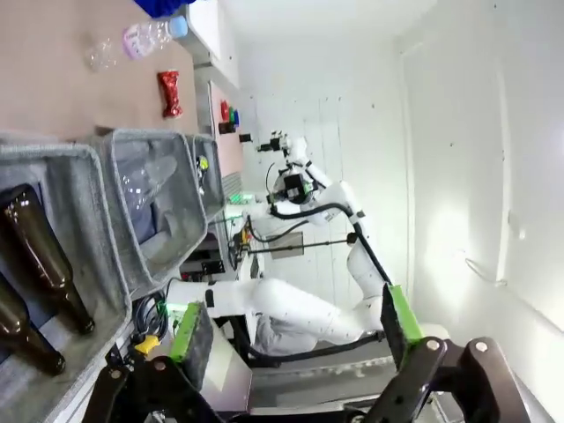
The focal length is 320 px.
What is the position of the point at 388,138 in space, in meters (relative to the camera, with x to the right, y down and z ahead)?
(1.207, -0.879, 3.421)

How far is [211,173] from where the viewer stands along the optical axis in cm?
97.2

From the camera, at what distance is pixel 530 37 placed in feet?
4.269

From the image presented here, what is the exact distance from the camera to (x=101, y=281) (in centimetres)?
35.5

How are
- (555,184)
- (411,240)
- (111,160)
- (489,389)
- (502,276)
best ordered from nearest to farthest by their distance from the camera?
1. (489,389)
2. (111,160)
3. (555,184)
4. (502,276)
5. (411,240)

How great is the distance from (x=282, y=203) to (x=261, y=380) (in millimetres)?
3226

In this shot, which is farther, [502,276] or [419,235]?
[419,235]

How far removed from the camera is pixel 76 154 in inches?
11.72

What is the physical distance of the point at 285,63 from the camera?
3.280m

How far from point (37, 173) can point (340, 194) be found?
83.2 centimetres

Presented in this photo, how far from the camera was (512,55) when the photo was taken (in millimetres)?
1522

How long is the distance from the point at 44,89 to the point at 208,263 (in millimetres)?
1712

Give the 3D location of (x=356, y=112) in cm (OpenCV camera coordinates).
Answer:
(83.5, -116.2, 338.4)

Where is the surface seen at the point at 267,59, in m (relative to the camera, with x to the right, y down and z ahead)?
(-0.160, -1.749, 3.274)

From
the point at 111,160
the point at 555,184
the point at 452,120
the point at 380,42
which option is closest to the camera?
the point at 111,160

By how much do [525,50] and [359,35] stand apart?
207.4 cm

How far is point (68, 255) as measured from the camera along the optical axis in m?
0.340

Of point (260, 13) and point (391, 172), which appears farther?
point (391, 172)

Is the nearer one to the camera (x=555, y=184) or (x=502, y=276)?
(x=555, y=184)

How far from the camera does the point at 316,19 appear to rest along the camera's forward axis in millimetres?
2789

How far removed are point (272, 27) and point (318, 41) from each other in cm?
57.6

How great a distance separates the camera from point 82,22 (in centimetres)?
36.9

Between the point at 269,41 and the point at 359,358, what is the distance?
388.2 centimetres
